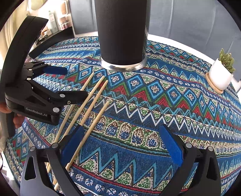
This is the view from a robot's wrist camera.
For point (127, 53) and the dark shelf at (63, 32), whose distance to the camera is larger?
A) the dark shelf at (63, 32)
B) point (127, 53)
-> A)
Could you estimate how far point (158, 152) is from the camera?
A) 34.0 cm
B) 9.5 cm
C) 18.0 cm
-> B)
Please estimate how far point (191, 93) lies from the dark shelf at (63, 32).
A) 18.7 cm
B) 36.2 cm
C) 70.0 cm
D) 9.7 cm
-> C)
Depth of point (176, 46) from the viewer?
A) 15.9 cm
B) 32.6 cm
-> B)
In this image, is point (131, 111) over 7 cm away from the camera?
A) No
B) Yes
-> B)
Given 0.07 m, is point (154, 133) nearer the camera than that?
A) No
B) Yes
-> A)
